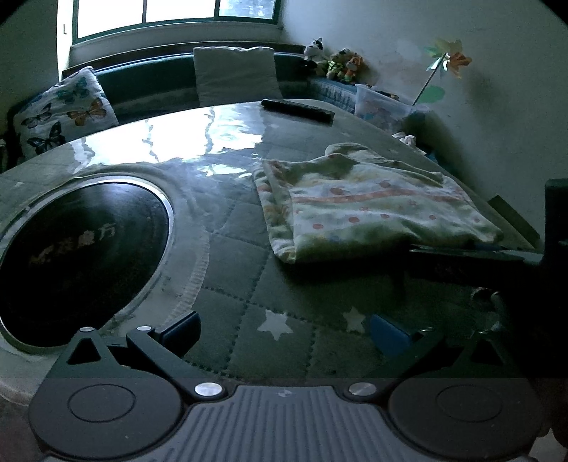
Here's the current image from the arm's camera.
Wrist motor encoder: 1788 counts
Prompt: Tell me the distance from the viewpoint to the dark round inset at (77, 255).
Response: 19.6 cm.

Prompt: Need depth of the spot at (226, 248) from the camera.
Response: 22.7 cm.

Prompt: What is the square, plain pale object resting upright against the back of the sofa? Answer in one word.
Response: Cushion

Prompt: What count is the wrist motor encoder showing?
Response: 1788 counts

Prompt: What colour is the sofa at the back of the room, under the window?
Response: Dark green

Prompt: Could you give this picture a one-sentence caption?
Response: A robot gripper hovers over a table with a crumpled cloth on it, in a room with a sofa by the window.

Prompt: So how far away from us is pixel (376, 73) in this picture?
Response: 145.7 cm.

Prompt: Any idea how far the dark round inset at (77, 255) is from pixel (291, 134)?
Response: 37.5 cm.

